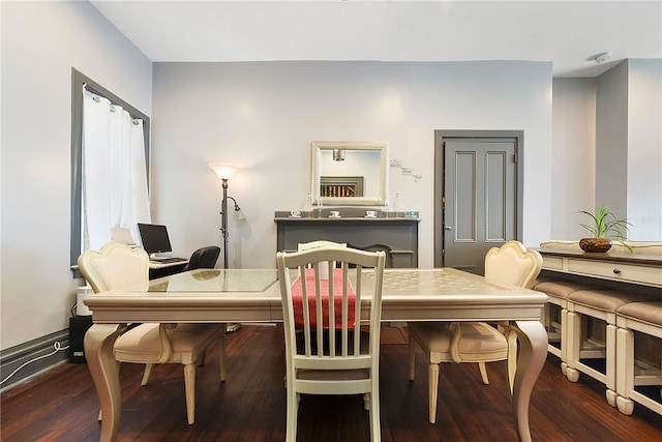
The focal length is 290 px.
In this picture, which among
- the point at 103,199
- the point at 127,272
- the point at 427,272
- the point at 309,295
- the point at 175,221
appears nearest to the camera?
the point at 309,295

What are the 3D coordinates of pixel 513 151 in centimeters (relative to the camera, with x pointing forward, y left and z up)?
(357, -223, 85)

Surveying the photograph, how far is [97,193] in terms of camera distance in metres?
2.68

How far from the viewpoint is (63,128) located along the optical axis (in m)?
2.34

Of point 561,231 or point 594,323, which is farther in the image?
point 561,231

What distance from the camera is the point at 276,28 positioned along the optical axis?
2922 millimetres

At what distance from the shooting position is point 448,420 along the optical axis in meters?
1.60

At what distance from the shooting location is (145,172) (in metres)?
3.33

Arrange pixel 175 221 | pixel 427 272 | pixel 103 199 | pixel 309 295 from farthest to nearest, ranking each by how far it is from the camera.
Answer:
pixel 175 221 > pixel 103 199 > pixel 427 272 > pixel 309 295

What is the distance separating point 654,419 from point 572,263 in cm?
94

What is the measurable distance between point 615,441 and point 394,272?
4.40ft

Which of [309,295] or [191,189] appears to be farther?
[191,189]

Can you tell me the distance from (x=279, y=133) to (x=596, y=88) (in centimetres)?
427

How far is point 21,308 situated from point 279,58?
3.32 meters

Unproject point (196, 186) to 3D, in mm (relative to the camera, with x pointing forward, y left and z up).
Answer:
(3547, 1642, 415)

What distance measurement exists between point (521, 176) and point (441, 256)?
1.38m

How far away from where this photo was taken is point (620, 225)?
3.49 m

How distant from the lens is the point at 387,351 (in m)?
2.51

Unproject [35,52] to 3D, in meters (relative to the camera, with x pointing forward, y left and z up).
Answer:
(2.12, 2.15, 1.23)

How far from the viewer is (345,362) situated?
1.22m

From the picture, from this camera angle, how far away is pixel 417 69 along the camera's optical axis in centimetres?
356

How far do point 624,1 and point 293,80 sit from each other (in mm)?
3207
